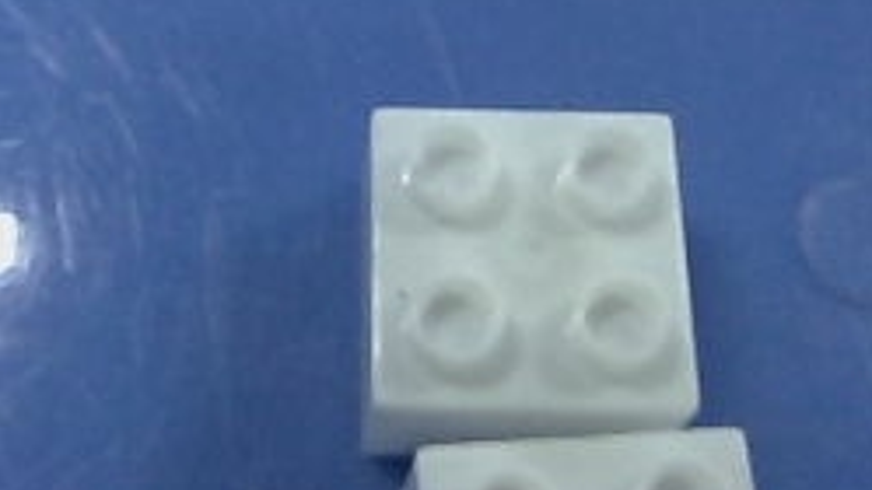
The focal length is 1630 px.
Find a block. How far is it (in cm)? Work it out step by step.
Position in the image: (534, 295)
Endpoints: (530, 113), (530, 435)
Span in pixels = 435 − 113 = 322 px
Physical span ≈ 3.4 cm
Distance from the camera = focal length × physical span / span in pixels = 1630 × 3.4 / 322 = 17.2 cm
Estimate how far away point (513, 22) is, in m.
0.201
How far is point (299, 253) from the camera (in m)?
0.185
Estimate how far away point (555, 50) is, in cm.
19.9
